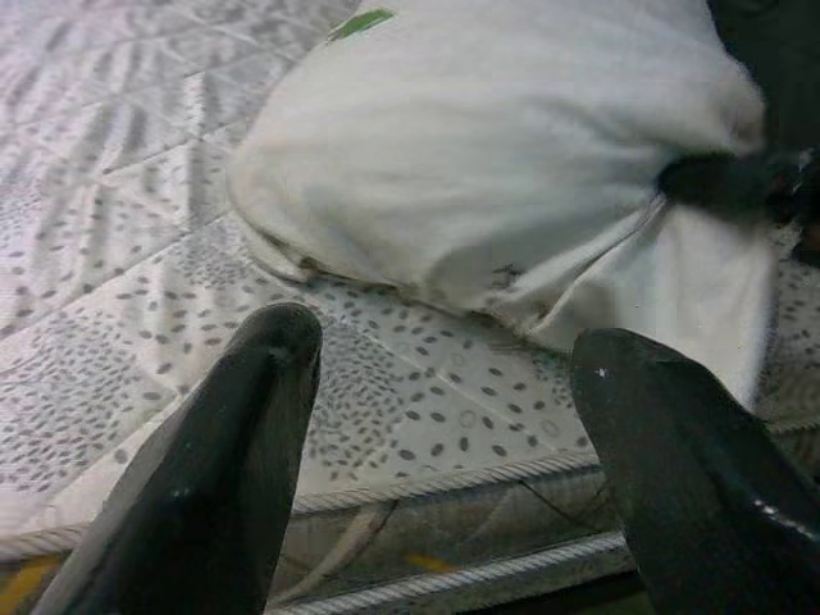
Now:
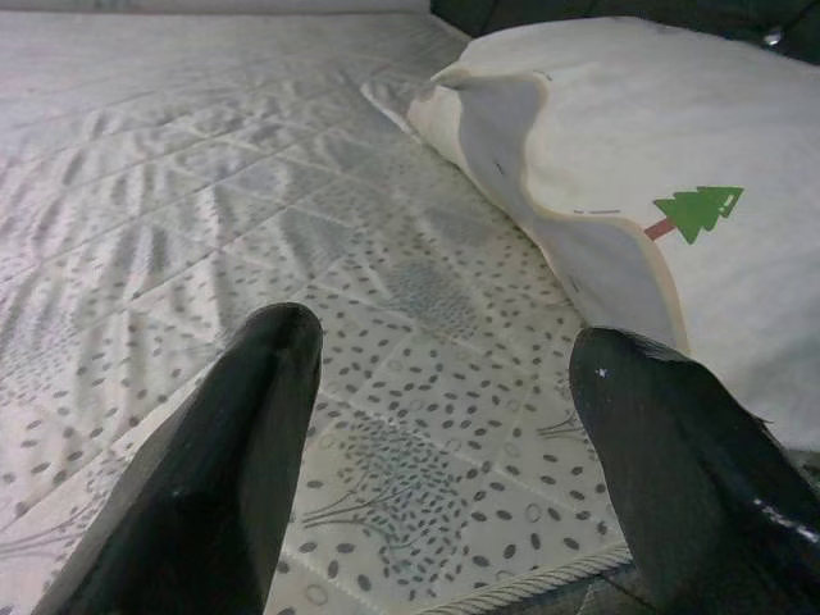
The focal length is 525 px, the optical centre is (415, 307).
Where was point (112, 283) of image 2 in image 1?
[83, 156]
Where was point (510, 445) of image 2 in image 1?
[458, 355]
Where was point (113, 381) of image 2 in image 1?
[72, 249]
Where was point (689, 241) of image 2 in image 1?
hidden
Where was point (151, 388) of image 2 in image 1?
[110, 260]
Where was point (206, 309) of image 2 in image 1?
[177, 193]
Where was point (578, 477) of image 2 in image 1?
[520, 392]
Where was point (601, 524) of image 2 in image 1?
[533, 437]
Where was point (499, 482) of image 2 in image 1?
[439, 387]
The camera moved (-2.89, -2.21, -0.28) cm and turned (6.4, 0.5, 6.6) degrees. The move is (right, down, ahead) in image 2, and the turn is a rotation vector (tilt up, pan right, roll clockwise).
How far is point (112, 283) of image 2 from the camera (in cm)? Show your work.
Same point in image 1: (83, 156)
Lens distortion: small
Without the rotation = (83, 156) rotated by (-6.4, -0.5, -6.6) degrees = (72, 255)
Parallax in x = 72 - 112 = -40 px
Pixels from centre = 72 - 415 = -343 px
Depth = (focal length · move right - pixels from centre · move ahead) / parallax = (525 · (-2.89) - (-343) · (-0.28)) / (-40) = (-1517.25 - 96.04) / (-40) = -1613.29 / (-40) = 40.3 cm
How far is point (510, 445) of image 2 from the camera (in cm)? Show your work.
Same point in image 1: (458, 355)
Lens distortion: small
Without the rotation = (458, 355) rotated by (-6.4, -0.5, -6.6) degrees = (463, 410)
Parallax in x = 463 - 510 = -47 px
Pixels from centre = 463 - 415 = 48 px
Depth = (focal length · move right - pixels from centre · move ahead) / parallax = (525 · (-2.89) - 48 · (-0.28)) / (-47) = (-1517.25 - (-13.44)) / (-47) = -1503.81 / (-47) = 32.0 cm
